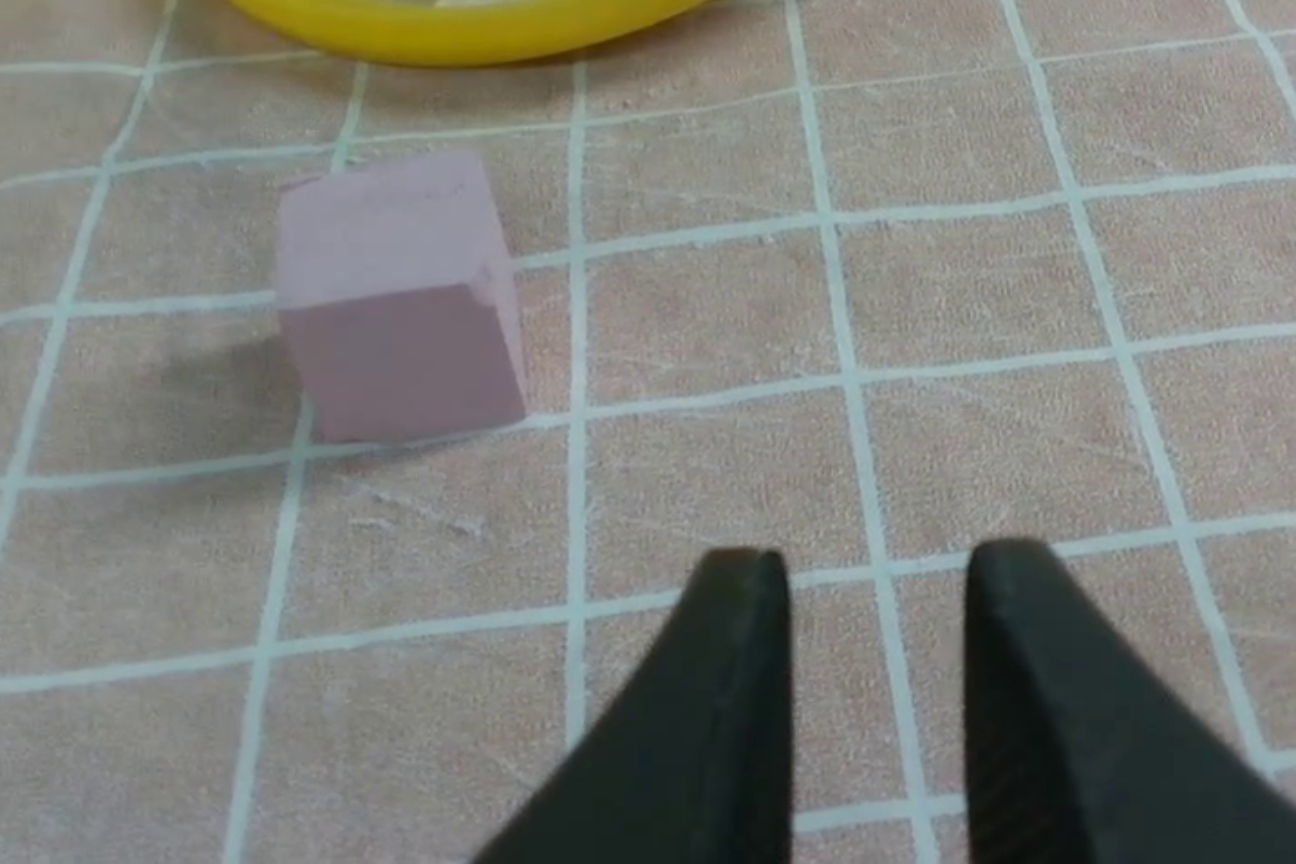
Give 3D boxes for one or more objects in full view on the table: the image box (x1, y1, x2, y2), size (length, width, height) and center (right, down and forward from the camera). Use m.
- pink cube: [277, 150, 526, 443], [0.037, 0.033, 0.035], [-0.040, -0.022, 0.288] m

